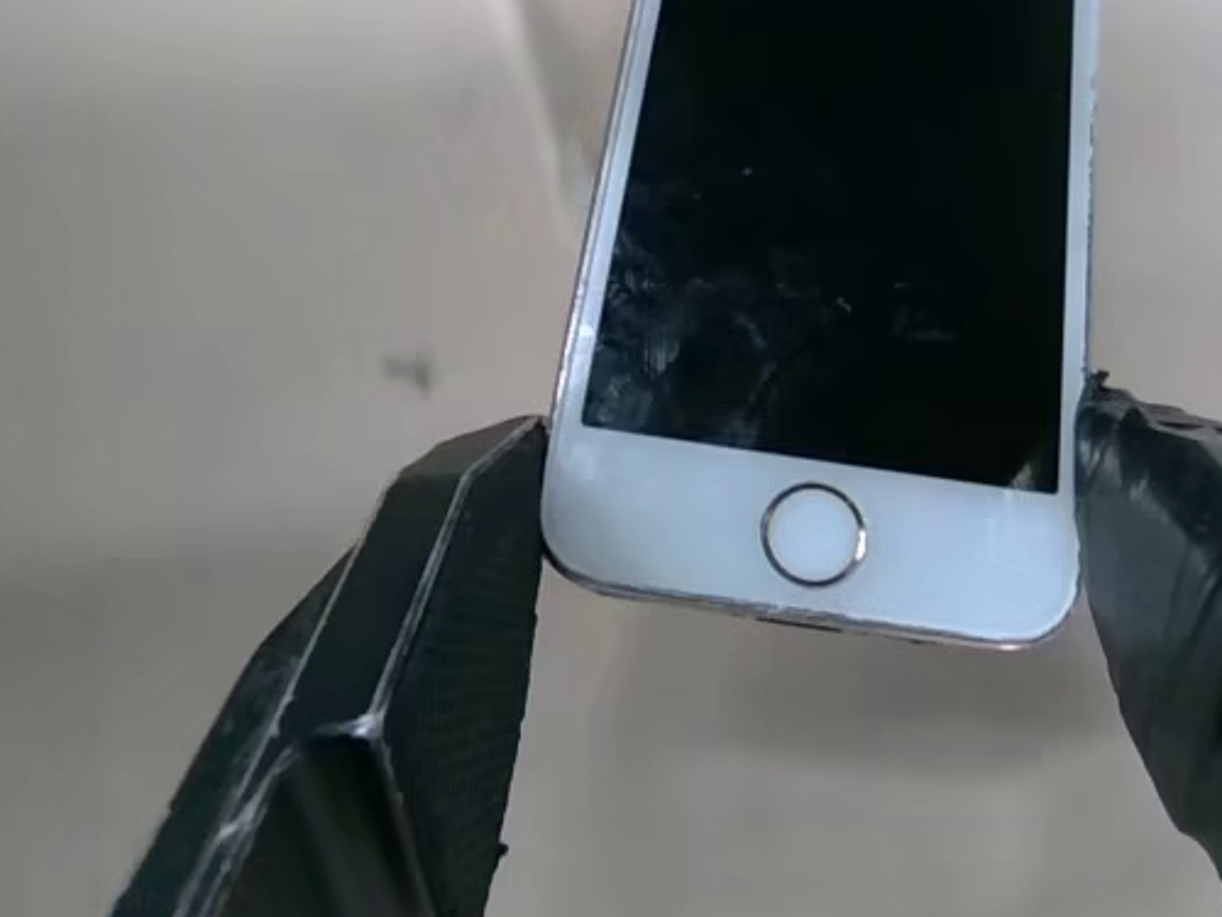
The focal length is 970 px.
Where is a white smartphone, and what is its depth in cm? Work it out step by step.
Position in the image: (817, 397)
Edge pixels: (597, 195), (1088, 211)
Apparent size = √((1088 − 597)² + (211 − 195)²) = 491 px
True size ≈ 5.4 cm
Depth = focal length × true size ÷ apparent size = 970 × 5.4 ÷ 491 = 10.7 cm
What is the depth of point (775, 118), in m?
0.11
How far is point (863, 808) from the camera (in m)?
0.12
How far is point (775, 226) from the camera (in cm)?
10.3
